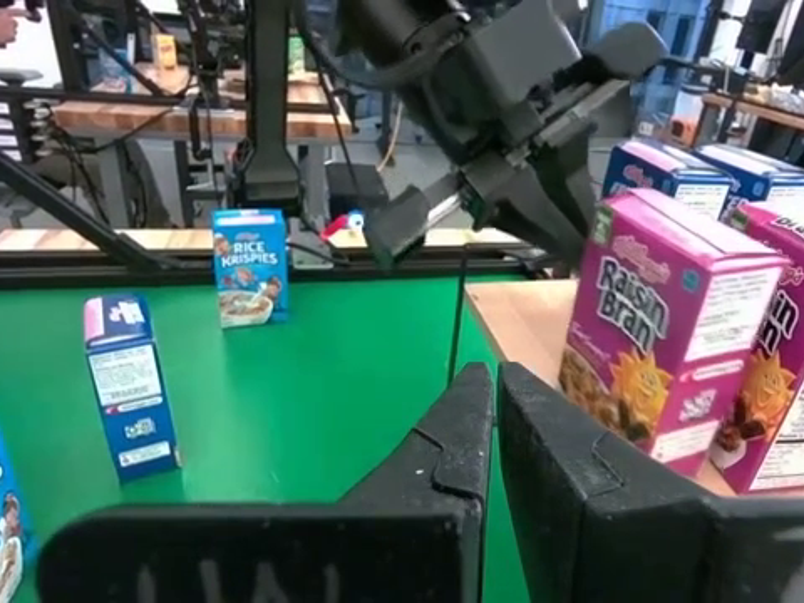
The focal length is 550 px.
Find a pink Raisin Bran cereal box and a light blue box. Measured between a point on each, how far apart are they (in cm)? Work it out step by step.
Pink Raisin Bran cereal box: pixel (677, 285), depth ~ 18.5 cm
Light blue box: pixel (118, 329), depth ~ 37.0 cm
Offset in the image plane ~ 30.6 cm
Depth offset = 37.0 - 18.5 = 18.5 cm
Distance = sqrt(offset in the image plane**2 + depth offset**2) = sqrt(30.6**2 + 18.5**2) = 35.8 cm
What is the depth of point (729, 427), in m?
0.262
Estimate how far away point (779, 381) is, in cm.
23.5
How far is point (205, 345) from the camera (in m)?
0.574
